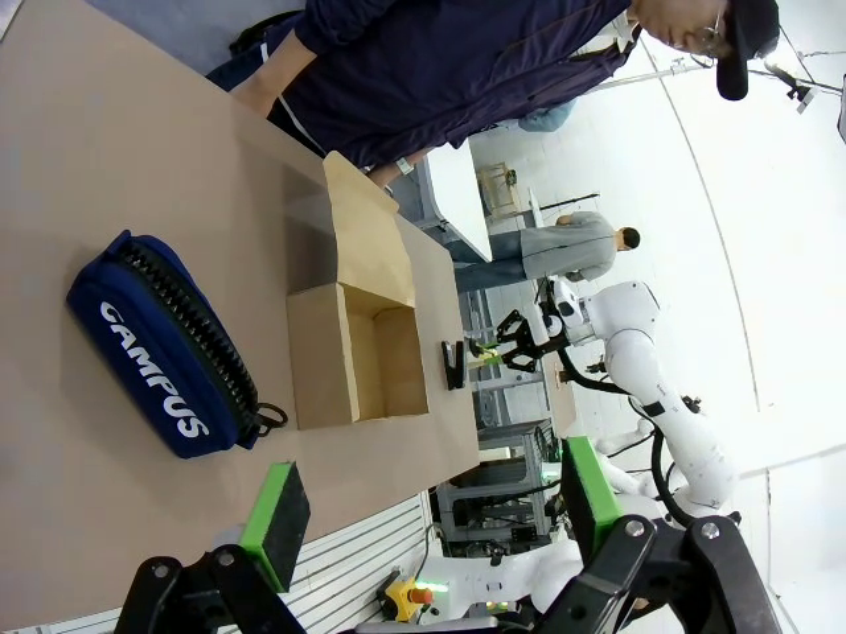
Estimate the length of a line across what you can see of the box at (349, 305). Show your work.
Physical size ≈ 41.0 cm
Opposite edges: (331, 155), (363, 420)
Size in the image = √((363 − 331)² + (420 − 155)²) = 267 px
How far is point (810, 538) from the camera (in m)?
2.995
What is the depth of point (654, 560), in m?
0.089
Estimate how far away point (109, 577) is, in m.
0.304
